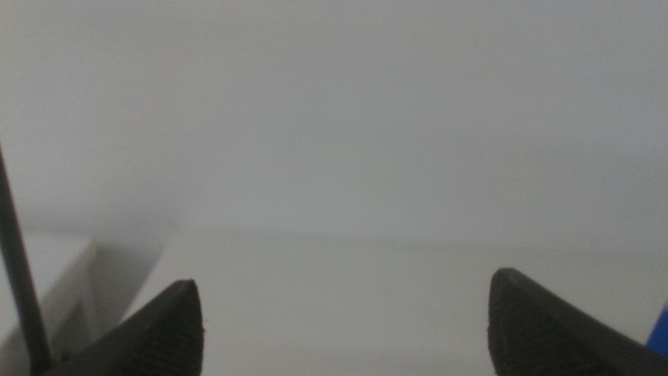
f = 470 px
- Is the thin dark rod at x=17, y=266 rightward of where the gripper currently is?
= nope
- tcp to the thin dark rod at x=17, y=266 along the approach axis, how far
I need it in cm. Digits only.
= 28.1
